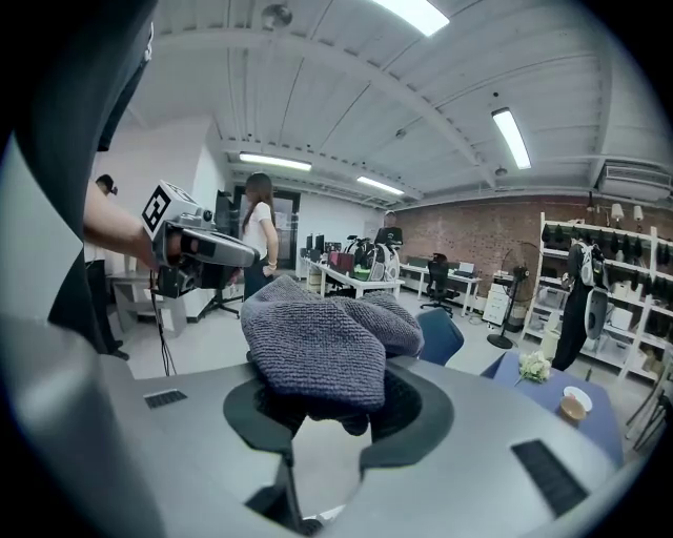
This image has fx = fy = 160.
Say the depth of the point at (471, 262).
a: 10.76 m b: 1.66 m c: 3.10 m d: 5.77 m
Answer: c
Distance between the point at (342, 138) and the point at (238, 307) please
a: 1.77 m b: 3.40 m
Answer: b
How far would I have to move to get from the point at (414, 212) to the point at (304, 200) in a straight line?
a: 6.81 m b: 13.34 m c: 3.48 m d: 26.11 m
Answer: c
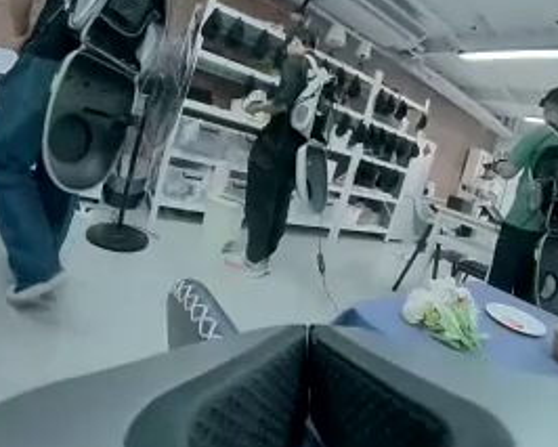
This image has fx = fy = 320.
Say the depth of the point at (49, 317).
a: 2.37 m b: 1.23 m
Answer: b
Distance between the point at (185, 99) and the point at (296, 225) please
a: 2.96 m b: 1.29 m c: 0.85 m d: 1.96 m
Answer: d
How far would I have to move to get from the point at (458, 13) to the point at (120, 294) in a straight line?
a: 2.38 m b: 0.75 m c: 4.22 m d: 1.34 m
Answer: c
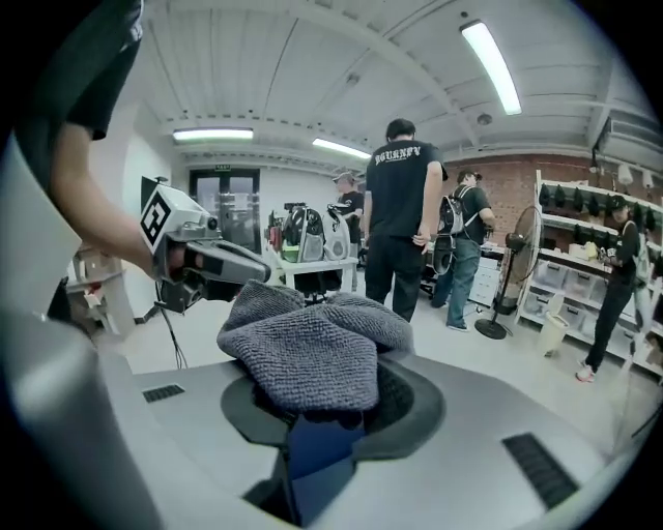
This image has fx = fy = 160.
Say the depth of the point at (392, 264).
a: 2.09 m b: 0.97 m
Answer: b
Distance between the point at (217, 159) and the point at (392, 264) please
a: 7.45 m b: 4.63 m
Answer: b
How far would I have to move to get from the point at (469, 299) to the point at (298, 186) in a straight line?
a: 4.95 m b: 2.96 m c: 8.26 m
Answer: a
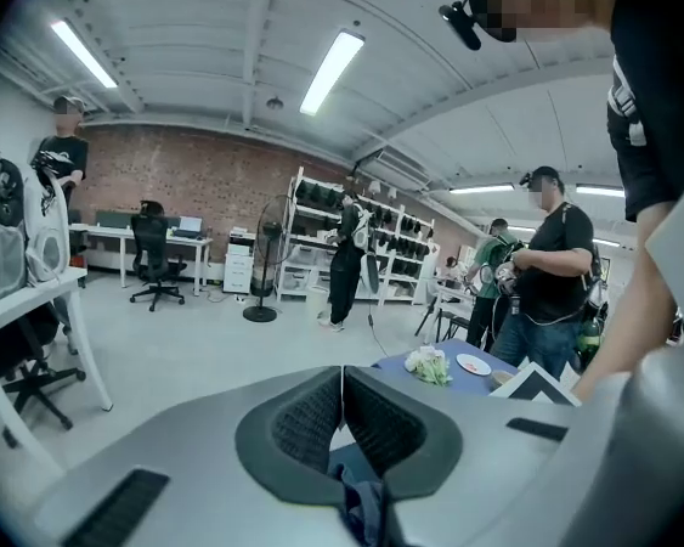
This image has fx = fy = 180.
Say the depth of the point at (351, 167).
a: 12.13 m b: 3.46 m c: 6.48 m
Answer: b
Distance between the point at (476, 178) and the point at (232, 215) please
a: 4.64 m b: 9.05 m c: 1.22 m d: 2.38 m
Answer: a
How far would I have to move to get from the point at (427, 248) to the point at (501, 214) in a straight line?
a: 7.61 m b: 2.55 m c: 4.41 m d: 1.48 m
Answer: b
